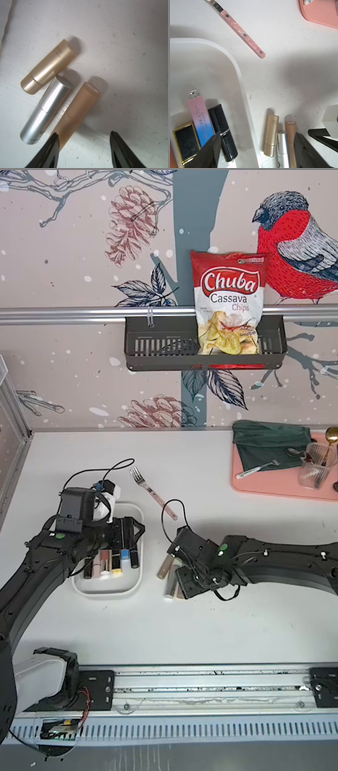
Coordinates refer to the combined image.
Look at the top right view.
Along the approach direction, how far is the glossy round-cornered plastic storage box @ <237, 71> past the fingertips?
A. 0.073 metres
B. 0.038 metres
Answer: A.
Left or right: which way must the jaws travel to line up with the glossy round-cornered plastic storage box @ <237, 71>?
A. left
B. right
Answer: A.
